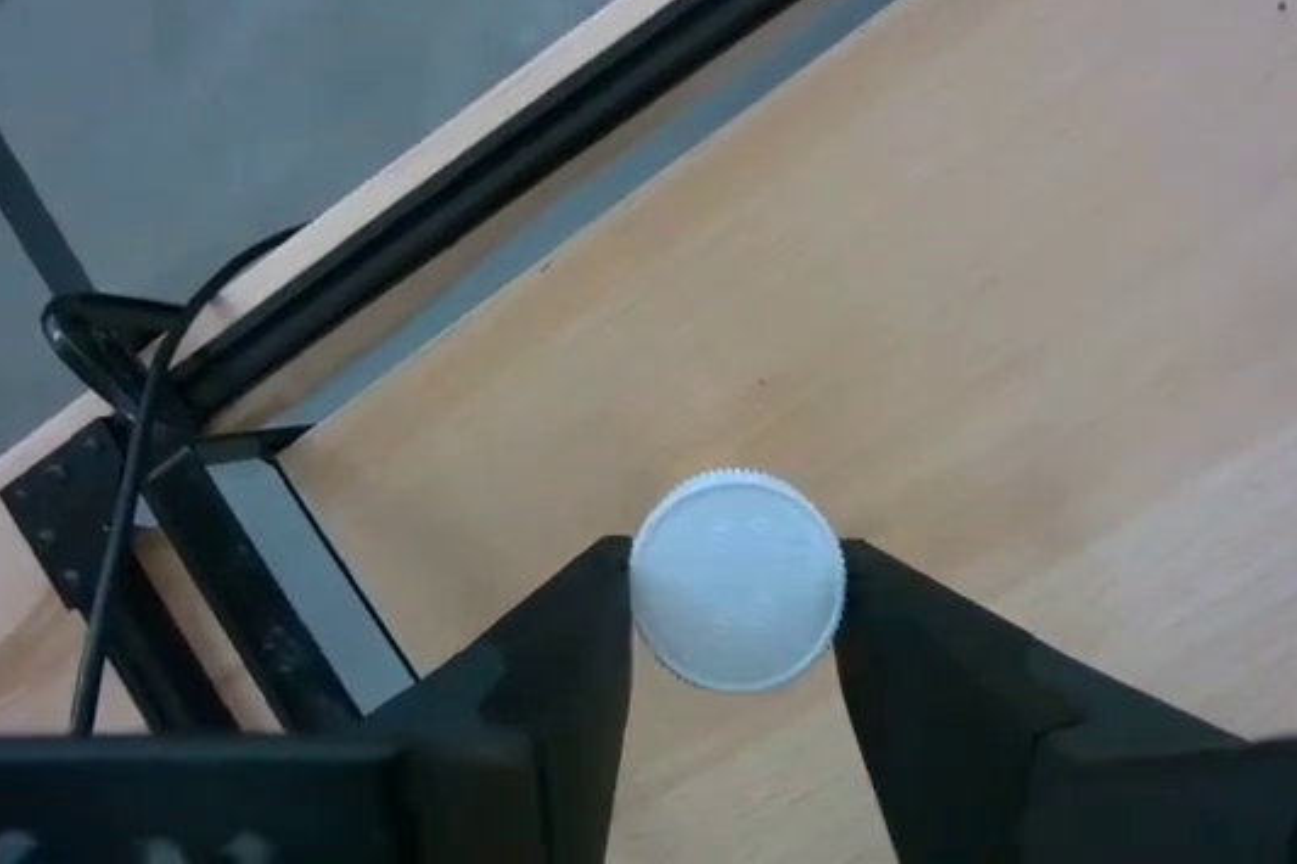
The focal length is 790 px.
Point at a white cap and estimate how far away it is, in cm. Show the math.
Location: (738, 558)
Opposite edges: (738, 470), (738, 689)
Size in the image = 689 - 470 = 219 px
Actual size ≈ 2.7 cm
Depth = focal length * actual size / size in the image = 790 * 2.7 / 219 = 9.7 cm
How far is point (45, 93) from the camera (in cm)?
117.5
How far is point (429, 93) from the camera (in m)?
1.090
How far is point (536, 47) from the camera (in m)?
1.065
